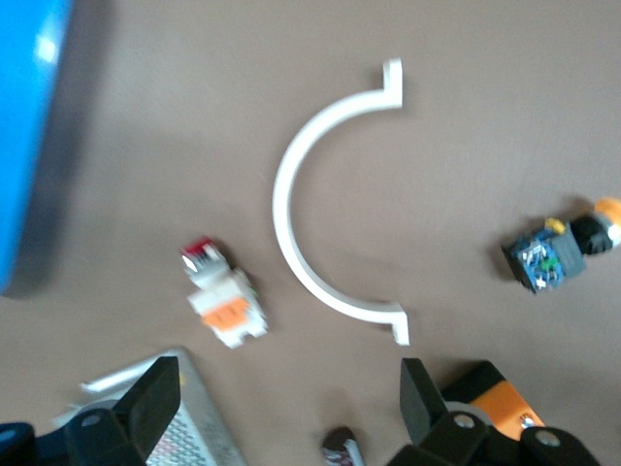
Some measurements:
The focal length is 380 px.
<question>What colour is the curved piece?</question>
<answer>The curved piece is white.</answer>
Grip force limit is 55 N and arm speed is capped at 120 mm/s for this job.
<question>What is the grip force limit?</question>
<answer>The grip force limit is 55 N.</answer>
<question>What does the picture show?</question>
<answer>A white C-shaped piece lies on a grey-brown surface among several small objects, with a blue object at the left edge and black gripper parts at the bottom.</answer>
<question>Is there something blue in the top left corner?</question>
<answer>Yes, part of a shiny blue object is visible in the top left corner.</answer>
<question>Could you estimate how far the spot near column 221, row 296 is from the camera in millimetres? Return JSON.</question>
<answer>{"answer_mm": 270}</answer>
